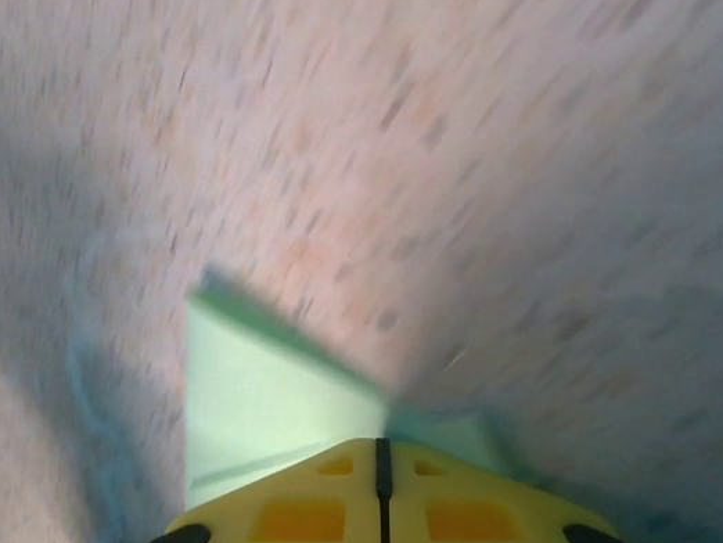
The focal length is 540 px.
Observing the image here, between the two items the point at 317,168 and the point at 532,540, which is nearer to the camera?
the point at 532,540

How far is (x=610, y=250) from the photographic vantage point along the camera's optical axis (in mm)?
64

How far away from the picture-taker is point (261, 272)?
0.361ft

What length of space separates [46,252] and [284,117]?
5.17 inches

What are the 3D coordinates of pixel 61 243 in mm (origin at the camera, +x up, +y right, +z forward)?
(9, -97, 176)

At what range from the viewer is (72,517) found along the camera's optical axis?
0.225 metres

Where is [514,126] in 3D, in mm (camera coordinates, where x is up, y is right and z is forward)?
(19, 20, 69)

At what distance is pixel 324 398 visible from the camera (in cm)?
10.3

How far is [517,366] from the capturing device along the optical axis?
76mm

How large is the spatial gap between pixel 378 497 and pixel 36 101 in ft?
0.537

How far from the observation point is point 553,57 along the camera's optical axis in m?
0.064

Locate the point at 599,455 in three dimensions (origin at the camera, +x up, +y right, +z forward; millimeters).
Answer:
(-24, 31, 70)

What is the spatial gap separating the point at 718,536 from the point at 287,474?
0.054 meters

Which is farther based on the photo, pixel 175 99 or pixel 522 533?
pixel 175 99

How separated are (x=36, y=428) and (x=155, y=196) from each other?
0.529 feet

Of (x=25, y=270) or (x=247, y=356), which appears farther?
(x=25, y=270)

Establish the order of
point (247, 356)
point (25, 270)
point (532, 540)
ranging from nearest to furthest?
point (532, 540) < point (247, 356) < point (25, 270)

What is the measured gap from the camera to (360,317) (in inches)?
3.70

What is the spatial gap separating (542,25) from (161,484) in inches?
6.17

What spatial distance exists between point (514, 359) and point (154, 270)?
0.098 m

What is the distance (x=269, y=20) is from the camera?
9.4 centimetres

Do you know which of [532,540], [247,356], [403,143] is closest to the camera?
[532,540]

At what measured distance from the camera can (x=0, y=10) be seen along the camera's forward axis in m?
0.173
